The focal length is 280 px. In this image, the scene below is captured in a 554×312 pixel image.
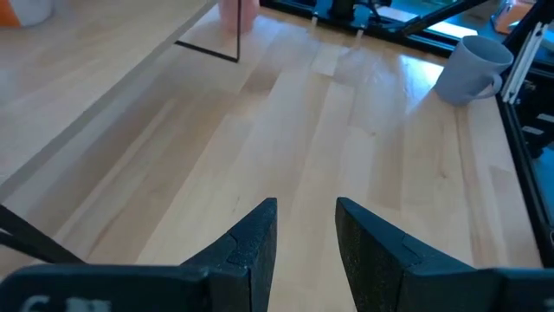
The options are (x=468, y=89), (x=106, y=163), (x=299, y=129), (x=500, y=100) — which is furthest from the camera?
(x=500, y=100)

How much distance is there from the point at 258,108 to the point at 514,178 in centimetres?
42.6

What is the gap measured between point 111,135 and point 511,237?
57.0 cm

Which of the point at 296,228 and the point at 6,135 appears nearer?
the point at 6,135

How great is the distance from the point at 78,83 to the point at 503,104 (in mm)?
697

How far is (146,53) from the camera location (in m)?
0.272

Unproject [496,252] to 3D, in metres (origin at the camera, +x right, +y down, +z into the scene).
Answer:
(0.283, 0.122, 0.362)

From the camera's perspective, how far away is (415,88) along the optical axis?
0.548 m

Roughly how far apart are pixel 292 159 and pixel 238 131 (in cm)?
9.3

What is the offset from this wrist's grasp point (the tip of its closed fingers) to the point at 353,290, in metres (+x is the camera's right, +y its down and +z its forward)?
(0.013, 0.022, -0.024)

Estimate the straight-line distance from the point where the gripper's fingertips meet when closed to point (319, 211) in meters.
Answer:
0.263

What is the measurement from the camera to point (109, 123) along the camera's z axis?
0.402 metres

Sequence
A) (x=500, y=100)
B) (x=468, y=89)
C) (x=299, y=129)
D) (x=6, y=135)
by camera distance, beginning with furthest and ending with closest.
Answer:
(x=500, y=100) > (x=468, y=89) > (x=299, y=129) > (x=6, y=135)

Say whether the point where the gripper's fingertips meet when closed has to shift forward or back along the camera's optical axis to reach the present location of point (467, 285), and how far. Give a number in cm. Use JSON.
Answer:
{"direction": "back", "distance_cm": 6.8}

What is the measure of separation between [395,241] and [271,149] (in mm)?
348

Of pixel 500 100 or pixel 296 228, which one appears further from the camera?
pixel 500 100

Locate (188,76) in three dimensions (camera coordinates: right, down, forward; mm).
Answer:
(-158, -142, 483)

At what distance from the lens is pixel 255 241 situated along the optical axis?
69 mm

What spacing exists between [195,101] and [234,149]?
11.4 centimetres

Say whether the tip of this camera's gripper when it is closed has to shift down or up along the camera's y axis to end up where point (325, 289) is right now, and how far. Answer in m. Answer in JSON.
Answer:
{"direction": "down", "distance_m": 0.126}

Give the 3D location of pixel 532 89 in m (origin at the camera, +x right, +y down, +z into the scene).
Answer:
(0.567, -0.155, 0.621)

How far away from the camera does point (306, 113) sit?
1.537 ft

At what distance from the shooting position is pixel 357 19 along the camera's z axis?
2.094 ft

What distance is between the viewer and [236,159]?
39.4 centimetres

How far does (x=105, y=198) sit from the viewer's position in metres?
0.336

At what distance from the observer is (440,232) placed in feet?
1.210
